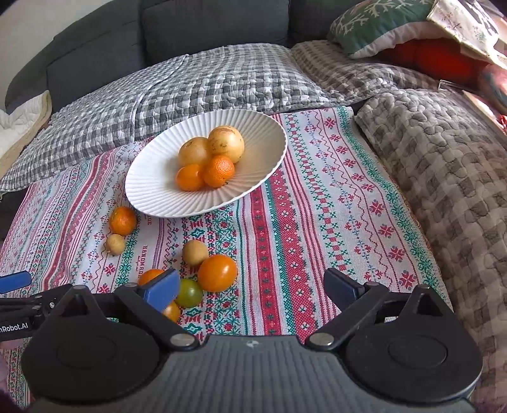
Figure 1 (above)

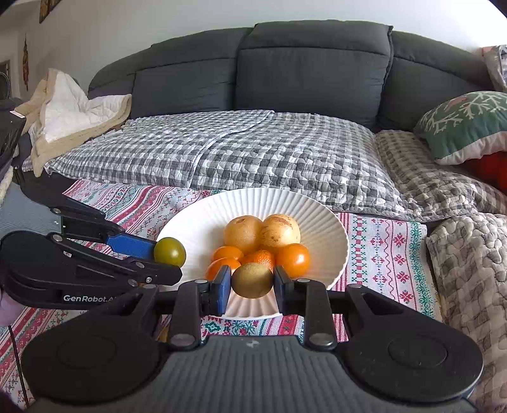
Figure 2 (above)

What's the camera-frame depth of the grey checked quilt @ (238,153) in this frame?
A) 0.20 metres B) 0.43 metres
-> B)
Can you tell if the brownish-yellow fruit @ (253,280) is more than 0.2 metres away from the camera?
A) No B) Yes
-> A)
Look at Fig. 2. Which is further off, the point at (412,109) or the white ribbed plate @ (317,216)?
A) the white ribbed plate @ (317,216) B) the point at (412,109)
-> B)
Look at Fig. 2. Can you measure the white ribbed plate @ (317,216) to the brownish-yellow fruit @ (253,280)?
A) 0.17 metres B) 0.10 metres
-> A)
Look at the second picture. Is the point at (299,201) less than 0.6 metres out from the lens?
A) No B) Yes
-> B)
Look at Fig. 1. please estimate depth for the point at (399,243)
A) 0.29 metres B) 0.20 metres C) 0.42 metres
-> B)
